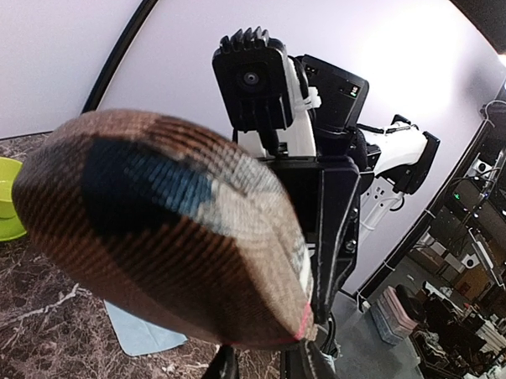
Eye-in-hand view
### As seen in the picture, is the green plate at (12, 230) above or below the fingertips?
above

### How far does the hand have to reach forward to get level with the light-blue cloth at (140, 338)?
16.0 cm

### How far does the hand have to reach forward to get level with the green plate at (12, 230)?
19.2 cm

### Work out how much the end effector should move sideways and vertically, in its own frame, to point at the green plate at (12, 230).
35.4 cm to the left and 7.1 cm down

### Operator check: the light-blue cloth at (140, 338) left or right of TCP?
left

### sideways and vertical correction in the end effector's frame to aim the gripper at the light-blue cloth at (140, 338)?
16.0 cm to the left and 20.6 cm down

